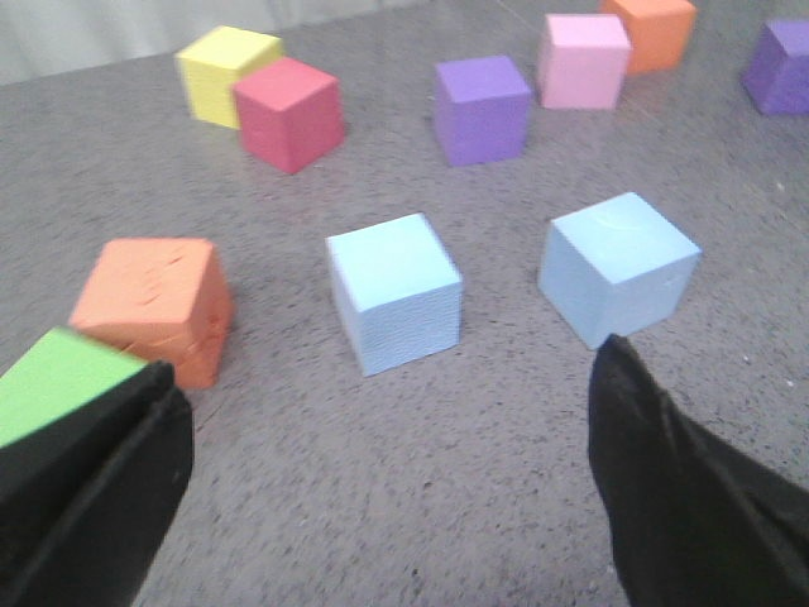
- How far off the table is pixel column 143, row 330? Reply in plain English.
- Its height is 2.2 in.
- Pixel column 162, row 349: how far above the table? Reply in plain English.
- It's 1.6 in up.
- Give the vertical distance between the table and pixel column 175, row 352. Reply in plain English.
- It's 1.4 in up.
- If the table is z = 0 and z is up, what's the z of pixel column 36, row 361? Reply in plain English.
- It's 2.4 in up.
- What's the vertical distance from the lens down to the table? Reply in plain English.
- The camera is at 12.0 in.
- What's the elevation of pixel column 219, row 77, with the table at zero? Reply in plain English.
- It's 2.0 in up.
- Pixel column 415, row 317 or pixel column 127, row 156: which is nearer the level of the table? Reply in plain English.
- It's pixel column 127, row 156.
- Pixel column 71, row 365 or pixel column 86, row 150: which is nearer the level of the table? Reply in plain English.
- Pixel column 86, row 150 is lower.
